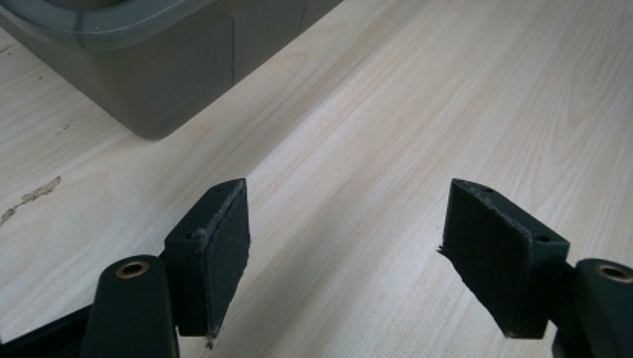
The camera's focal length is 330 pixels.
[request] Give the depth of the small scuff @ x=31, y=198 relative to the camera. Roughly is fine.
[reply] Approximately 15 centimeters
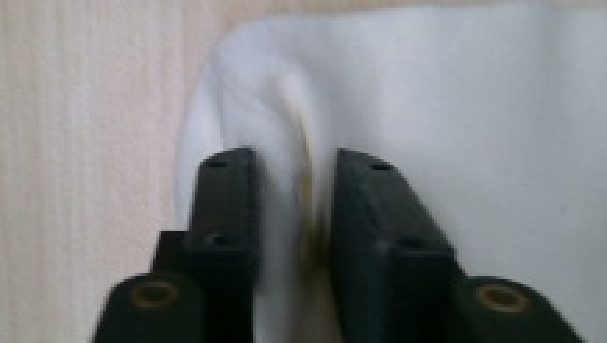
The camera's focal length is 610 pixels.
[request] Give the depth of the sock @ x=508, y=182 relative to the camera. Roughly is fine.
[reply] Approximately 11 centimeters
